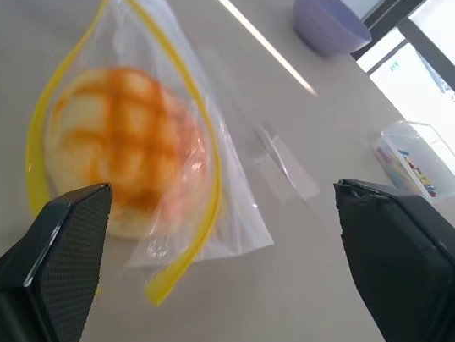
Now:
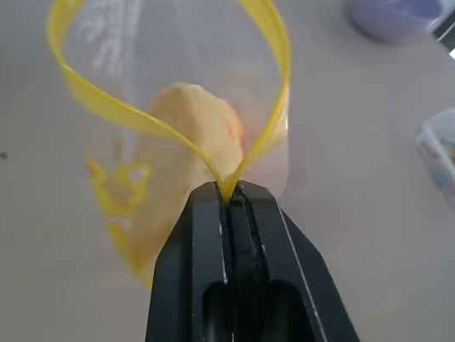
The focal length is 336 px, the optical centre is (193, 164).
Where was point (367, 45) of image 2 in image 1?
[313, 57]
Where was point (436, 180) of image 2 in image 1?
[393, 182]
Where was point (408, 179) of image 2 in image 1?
[378, 181]
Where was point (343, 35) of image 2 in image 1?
[295, 45]
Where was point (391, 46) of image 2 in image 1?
[329, 61]
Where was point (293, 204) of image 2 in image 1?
[317, 211]
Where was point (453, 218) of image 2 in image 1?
hidden
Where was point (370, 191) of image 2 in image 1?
hidden
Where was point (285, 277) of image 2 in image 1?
on the gripper
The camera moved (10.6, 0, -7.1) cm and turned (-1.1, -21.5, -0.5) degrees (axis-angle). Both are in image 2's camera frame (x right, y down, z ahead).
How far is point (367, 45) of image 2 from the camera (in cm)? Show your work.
Same point in image 1: (313, 57)
Lens distortion: small
Corrected for the turn = (313, 57) rotated by (1.1, 21.5, 0.5) degrees = (490, 24)
Shift in x = 490 - 367 = 123 px
Pixels from centre = 490 - 193 = 297 px
Depth = (focal length × move right - pixels from centre × move ahead) / shift = (336 × 10.6 - 297 × (-7.1)) / 123 = (3561.6 - (-2108.7)) / 123 = 5670.3 / 123 = 46.1 cm
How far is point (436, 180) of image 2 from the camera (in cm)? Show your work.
Same point in image 1: (393, 182)
Lens distortion: small
Corrected for the turn = (393, 182) rotated by (1.1, 21.5, 0.5) degrees = (626, 185)
Shift in x = 626 - 436 = 190 px
Pixels from centre = 626 - 193 = 433 px
Depth = (focal length × move right - pixels from centre × move ahead) / shift = (336 × 10.6 - 433 × (-7.1)) / 190 = (3561.6 - (-3074.3)) / 190 = 6635.9 / 190 = 34.9 cm
